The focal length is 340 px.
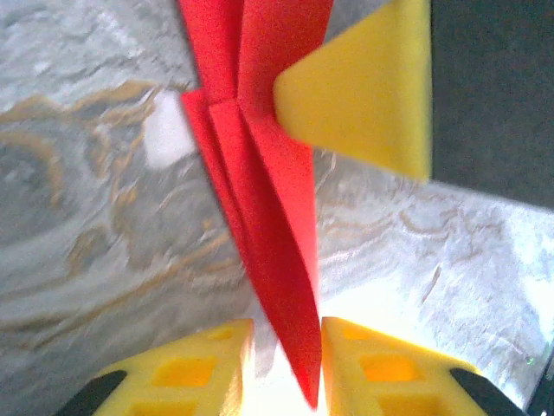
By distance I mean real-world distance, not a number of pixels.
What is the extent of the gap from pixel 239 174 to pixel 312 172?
26mm

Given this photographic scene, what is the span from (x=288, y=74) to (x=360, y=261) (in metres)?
0.08

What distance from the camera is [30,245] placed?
0.212 ft

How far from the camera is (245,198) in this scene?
0.305 ft

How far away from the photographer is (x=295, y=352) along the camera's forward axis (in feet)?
0.34

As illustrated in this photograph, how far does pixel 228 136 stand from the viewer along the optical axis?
0.291ft

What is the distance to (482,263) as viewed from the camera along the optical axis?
0.729 feet

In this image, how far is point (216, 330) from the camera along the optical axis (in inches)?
3.19

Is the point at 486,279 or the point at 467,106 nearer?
the point at 467,106

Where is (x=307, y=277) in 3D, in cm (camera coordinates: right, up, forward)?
(0.8, -2.1, 10.5)

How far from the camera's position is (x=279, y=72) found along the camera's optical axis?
3.76 inches

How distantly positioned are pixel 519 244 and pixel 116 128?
0.31 metres

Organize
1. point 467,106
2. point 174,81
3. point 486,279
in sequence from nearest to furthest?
point 467,106, point 174,81, point 486,279

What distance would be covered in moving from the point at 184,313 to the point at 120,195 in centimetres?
3.3

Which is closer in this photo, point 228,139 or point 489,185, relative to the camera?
point 489,185

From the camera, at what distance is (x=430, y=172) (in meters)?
0.07

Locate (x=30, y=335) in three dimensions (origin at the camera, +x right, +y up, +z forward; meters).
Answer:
(-0.049, -0.025, 0.065)

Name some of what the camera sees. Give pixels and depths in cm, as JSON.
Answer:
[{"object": "paper plane", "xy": [268, 217], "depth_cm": 9.7}]
